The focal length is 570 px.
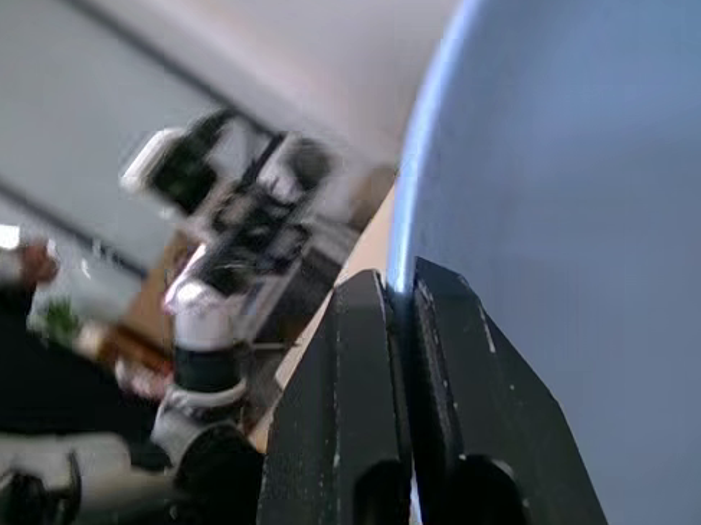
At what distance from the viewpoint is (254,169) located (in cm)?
37.3

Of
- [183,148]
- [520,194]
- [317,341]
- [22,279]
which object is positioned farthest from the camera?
[22,279]

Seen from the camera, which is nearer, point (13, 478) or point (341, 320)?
point (341, 320)

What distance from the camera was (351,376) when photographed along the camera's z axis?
6.7cm

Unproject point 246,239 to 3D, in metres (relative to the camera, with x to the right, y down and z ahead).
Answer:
(-0.070, -0.016, 0.383)

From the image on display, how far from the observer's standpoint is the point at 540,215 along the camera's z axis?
0.385ft

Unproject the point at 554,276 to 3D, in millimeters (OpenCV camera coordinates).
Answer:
(42, 3, 118)

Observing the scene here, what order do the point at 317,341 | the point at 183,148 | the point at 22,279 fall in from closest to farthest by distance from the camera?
1. the point at 317,341
2. the point at 183,148
3. the point at 22,279

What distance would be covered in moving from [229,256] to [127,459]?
0.18m

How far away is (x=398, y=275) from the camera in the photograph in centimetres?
8.3

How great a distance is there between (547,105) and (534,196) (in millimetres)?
19

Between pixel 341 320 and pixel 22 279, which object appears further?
pixel 22 279

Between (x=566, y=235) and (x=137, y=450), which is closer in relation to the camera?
(x=566, y=235)

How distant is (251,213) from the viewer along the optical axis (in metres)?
0.38

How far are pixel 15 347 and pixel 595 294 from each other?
981 mm

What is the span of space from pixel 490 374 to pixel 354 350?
0.02 m

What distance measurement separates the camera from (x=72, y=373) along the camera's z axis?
0.91m

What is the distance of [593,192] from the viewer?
12.1 centimetres

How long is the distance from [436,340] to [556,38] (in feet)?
0.24

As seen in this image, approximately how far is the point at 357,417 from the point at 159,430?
1.475ft

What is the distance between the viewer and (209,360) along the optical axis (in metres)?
0.45

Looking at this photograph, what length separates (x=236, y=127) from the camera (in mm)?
379

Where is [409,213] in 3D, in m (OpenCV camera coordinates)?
(0.009, -0.007, 0.083)
